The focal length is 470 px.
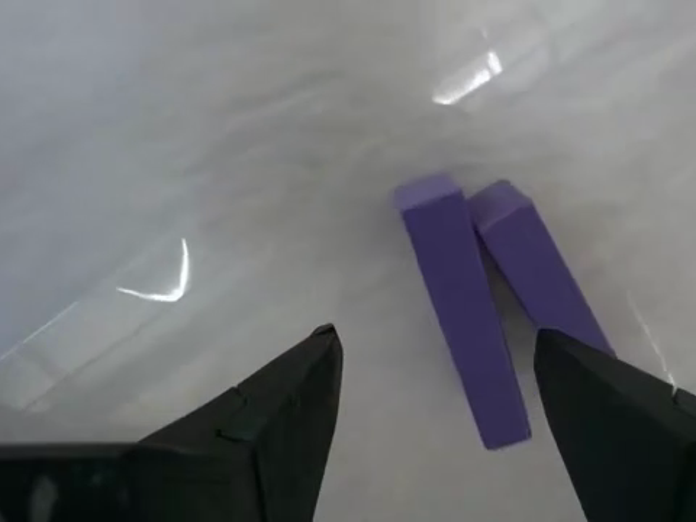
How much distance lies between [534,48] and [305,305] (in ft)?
0.310

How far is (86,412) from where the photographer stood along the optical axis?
0.164m

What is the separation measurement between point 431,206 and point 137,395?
0.388 feet

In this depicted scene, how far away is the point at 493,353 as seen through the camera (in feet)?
0.380

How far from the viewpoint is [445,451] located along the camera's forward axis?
0.165 meters

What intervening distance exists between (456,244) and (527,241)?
17 millimetres

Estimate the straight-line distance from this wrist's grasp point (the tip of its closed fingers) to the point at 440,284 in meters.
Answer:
0.015

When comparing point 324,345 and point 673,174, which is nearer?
point 324,345

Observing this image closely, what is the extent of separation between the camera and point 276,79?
12.0 cm

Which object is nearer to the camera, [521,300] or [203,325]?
[521,300]

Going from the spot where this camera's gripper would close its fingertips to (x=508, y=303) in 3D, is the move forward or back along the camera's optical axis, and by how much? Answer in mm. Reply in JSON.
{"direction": "forward", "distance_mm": 31}

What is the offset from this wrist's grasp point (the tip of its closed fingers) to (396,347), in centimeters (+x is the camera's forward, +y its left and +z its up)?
(4.1, 0.6, -0.7)

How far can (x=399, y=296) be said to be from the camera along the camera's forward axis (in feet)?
0.465

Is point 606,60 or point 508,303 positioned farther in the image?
point 508,303

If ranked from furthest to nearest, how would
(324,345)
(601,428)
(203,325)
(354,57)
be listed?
(203,325) → (354,57) → (324,345) → (601,428)

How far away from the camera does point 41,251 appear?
14.2cm

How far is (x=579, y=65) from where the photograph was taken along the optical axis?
0.373 feet

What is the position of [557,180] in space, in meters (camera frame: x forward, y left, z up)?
(0.125, -0.058, 0.022)

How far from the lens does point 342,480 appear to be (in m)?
0.173

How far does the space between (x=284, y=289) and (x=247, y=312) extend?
0.014m

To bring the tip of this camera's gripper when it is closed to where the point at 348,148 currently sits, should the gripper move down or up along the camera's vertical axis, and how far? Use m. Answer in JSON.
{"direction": "up", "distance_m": 0.050}

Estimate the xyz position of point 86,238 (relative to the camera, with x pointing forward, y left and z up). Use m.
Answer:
(0.140, 0.073, 0.006)

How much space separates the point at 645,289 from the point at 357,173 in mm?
96

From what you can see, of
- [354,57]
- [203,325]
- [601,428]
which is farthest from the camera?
[203,325]

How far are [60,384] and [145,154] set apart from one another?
8.4 centimetres

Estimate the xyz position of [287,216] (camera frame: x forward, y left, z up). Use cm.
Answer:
(13.4, 1.6, 1.2)

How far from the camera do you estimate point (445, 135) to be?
123 mm
